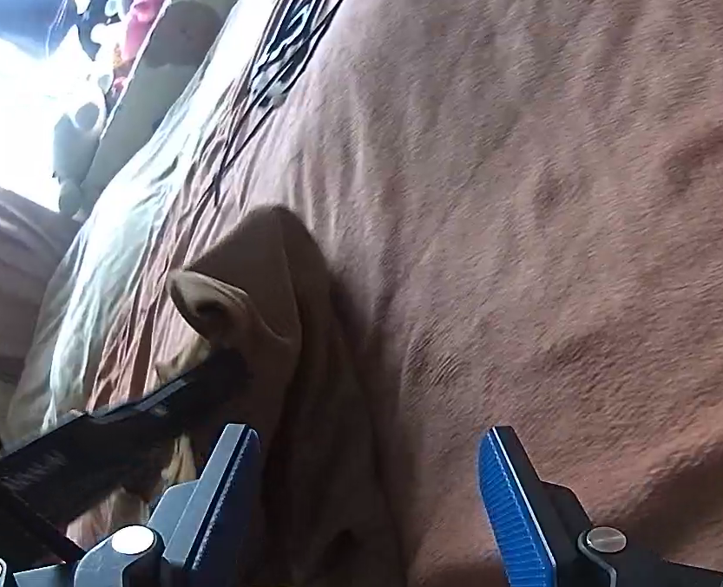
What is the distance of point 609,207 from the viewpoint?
0.165m

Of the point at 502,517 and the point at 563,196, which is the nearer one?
the point at 502,517

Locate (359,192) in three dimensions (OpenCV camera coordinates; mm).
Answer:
(-1, -53, 287)

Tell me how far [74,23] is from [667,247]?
1911 millimetres

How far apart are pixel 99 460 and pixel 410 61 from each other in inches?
10.01

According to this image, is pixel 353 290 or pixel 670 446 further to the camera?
pixel 353 290

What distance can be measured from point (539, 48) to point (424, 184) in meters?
0.082

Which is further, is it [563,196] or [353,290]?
[353,290]

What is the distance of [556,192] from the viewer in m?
0.187

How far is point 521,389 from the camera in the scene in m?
0.171

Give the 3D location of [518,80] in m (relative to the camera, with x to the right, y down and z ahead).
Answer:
(0.068, -0.093, 0.220)

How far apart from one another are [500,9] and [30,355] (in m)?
1.580

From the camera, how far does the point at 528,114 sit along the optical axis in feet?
0.690

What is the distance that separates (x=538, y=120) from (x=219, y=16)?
4.612 ft

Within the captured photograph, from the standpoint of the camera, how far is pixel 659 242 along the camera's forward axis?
0.147 meters

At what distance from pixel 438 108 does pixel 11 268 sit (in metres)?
1.512

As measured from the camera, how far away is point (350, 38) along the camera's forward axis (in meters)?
0.355

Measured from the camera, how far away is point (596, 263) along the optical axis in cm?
16.3

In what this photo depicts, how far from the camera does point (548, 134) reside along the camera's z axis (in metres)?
0.198

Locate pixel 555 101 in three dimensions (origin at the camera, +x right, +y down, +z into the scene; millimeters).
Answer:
(77, -77, 200)

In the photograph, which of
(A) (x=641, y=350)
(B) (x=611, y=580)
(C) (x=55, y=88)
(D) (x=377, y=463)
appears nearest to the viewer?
(B) (x=611, y=580)

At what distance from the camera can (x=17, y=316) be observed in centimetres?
139.1

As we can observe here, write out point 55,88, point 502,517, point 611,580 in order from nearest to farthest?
point 611,580, point 502,517, point 55,88
